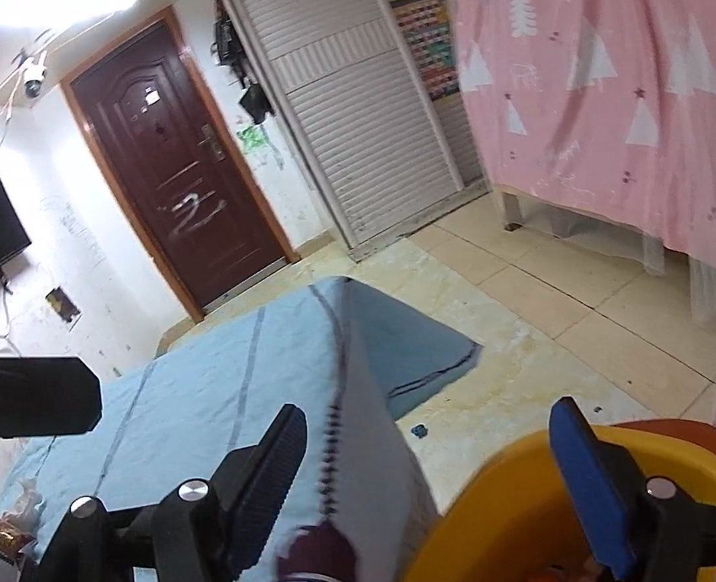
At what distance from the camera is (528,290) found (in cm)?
145.2

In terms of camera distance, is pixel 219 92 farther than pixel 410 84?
Yes

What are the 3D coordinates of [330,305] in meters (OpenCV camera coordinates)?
(-0.023, 0.012, 0.339)

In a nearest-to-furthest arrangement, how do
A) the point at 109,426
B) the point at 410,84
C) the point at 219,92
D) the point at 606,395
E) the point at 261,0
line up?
the point at 109,426 < the point at 606,395 < the point at 261,0 < the point at 410,84 < the point at 219,92

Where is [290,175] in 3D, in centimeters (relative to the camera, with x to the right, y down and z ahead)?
(-47.0, -77.2, 266.5)

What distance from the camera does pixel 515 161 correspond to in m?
1.518

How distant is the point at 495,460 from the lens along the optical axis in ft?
0.894

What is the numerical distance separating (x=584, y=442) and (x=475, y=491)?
21.3cm

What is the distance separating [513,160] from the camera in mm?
1527

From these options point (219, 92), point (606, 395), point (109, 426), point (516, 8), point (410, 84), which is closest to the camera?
point (109, 426)

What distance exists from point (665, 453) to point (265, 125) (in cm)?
270.6

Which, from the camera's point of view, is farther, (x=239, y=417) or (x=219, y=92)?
(x=219, y=92)

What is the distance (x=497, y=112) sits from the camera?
1.481 meters

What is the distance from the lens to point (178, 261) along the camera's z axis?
8.828 feet

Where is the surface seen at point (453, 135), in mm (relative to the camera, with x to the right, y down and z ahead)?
(546, -934, 2261)

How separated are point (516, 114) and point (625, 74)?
543mm

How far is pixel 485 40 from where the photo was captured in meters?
1.348

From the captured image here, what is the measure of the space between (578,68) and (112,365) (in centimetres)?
252.3

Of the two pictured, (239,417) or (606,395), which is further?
(606,395)

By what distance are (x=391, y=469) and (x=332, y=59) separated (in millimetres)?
2125

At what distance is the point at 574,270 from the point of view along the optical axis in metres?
1.413

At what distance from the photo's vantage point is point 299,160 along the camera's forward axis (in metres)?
2.131

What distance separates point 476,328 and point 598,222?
704 mm
